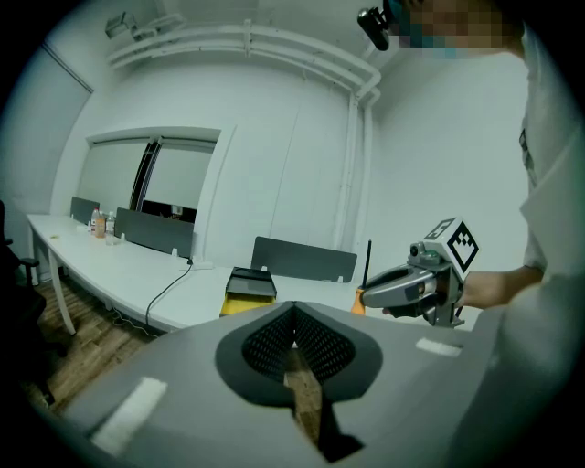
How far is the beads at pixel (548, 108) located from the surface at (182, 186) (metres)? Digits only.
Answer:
No beads visible.
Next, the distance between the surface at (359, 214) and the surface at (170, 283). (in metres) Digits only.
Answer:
1.347
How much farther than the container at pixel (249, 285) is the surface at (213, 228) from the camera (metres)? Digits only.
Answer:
0.370
